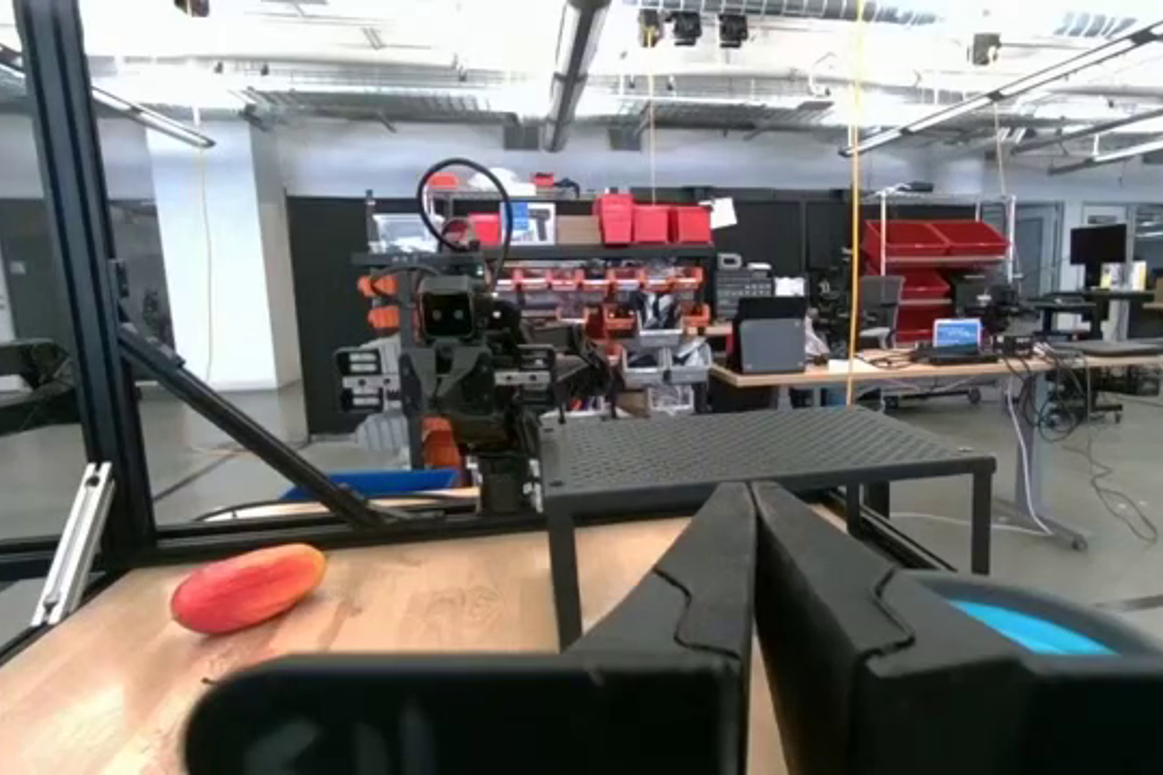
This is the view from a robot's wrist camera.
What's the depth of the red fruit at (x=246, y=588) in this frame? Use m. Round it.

Its depth is about 0.60 m.

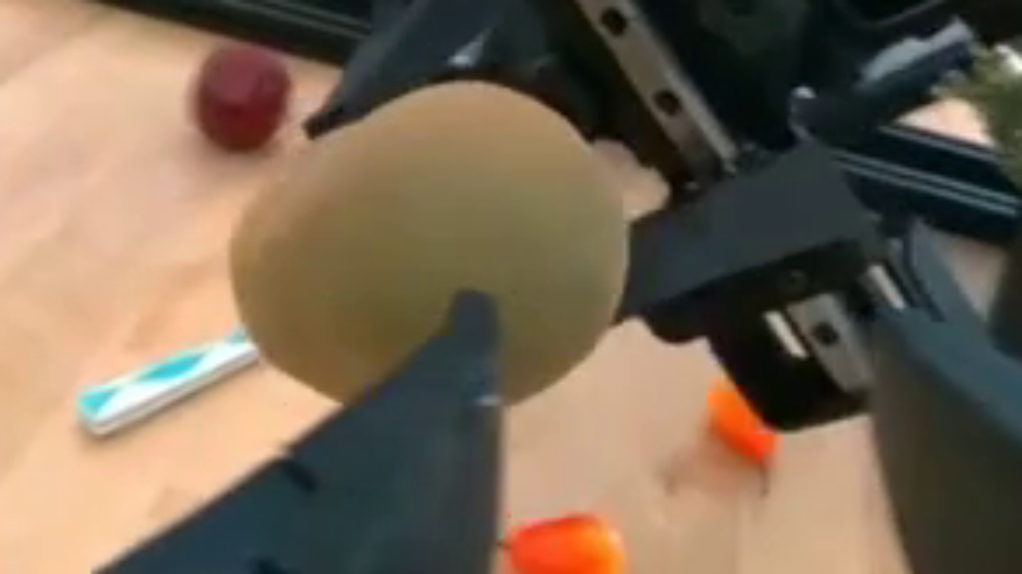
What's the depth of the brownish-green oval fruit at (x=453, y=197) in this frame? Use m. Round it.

Its depth is about 0.14 m.

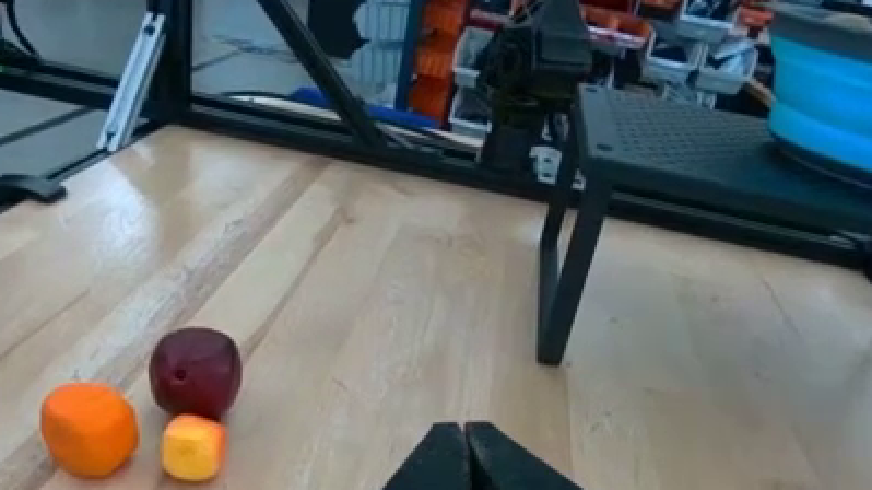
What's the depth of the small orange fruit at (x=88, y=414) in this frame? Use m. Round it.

Its depth is about 0.30 m.

